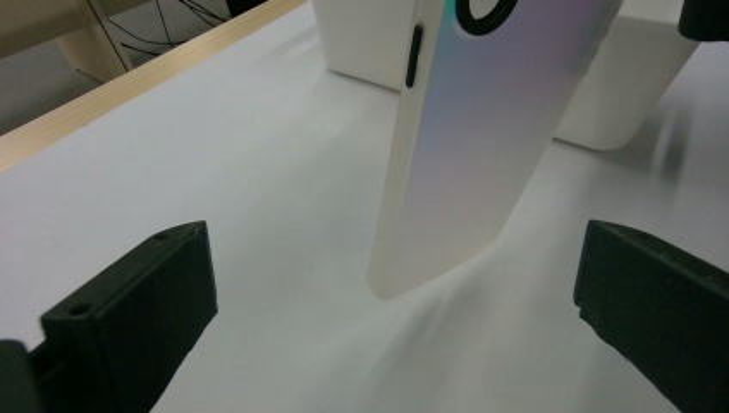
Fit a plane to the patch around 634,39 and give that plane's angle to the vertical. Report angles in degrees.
2
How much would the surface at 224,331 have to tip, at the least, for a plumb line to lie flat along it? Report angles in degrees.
90
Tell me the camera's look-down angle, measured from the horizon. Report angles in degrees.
49
